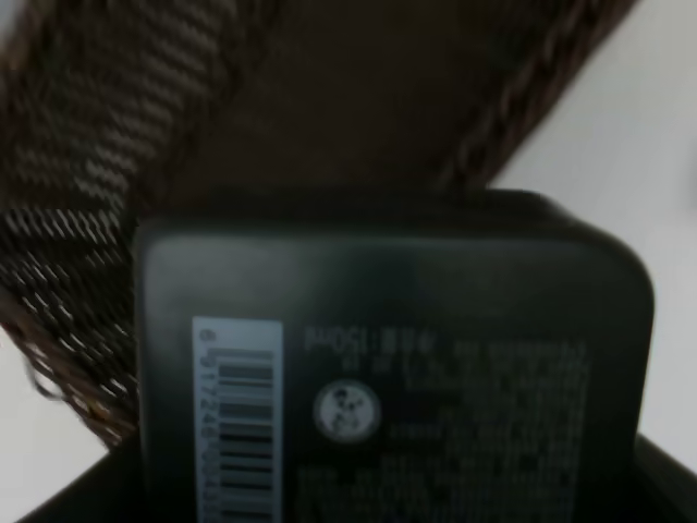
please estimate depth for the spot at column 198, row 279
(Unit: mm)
80 millimeters.

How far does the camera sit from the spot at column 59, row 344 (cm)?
26.7 centimeters.

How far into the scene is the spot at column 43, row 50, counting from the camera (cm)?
30.0 centimeters.

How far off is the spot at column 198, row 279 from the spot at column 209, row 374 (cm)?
1.2 centimeters.

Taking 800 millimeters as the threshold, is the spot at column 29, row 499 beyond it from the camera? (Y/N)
N.

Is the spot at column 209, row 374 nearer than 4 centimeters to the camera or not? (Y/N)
N.

